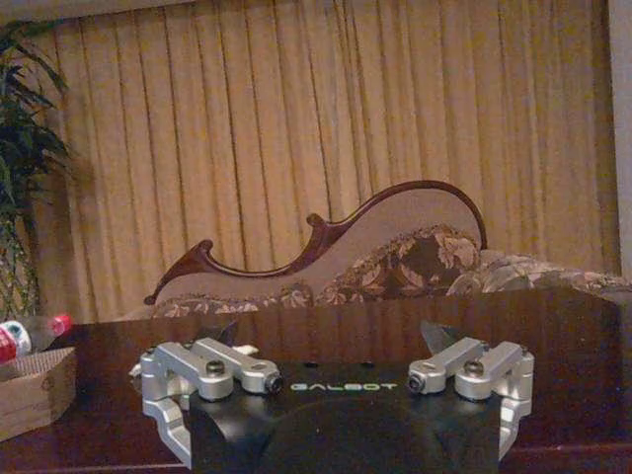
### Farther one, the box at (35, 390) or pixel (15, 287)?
pixel (15, 287)

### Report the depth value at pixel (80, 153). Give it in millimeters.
2479 mm

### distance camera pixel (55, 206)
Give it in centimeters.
250.8 cm

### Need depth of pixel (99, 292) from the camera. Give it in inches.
99.8 in

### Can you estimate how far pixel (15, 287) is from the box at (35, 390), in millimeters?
1955 mm

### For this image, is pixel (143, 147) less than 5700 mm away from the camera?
yes

